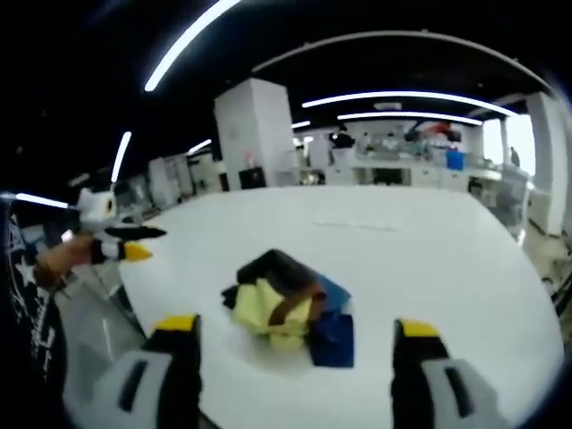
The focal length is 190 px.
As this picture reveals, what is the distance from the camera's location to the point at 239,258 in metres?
0.48

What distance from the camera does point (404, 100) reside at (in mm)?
4019

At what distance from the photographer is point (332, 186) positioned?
105.6 cm

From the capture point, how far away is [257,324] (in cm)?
21.8

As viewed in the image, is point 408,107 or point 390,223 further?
point 408,107

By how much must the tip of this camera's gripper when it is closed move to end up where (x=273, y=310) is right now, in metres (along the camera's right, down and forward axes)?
(-0.035, 0.040, 0.083)

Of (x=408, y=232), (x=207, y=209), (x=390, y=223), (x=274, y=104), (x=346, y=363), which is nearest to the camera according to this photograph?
(x=346, y=363)

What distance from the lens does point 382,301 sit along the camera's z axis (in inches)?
10.36

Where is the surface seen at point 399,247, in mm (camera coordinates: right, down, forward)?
(246, 37, 384)

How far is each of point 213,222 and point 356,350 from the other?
80.1 cm

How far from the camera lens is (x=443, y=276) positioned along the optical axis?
10.37 inches

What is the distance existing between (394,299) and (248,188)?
2.82 meters

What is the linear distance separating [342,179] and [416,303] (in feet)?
7.69

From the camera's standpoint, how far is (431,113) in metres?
3.81

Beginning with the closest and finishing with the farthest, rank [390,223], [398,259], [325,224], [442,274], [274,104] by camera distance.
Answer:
[442,274] < [398,259] < [390,223] < [325,224] < [274,104]

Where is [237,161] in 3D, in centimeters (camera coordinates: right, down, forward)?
(-100.4, -125.3, 310.1)

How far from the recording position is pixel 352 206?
26.59 inches

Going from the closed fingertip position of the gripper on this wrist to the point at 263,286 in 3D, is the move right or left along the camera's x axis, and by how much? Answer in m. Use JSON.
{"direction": "left", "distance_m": 0.053}

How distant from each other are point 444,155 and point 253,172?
2.81 metres

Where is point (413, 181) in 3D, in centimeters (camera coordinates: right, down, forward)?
(147.2, -60.6, 191.2)

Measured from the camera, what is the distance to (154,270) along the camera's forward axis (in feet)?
1.61

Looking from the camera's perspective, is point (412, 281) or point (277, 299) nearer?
point (277, 299)

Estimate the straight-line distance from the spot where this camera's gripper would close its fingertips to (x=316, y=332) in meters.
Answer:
0.14

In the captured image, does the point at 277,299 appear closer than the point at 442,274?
Yes

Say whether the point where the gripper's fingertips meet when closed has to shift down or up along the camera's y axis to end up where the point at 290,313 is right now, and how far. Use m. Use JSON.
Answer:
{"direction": "down", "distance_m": 0.043}

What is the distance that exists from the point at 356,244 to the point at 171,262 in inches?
22.34

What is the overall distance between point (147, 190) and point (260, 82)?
4.28m
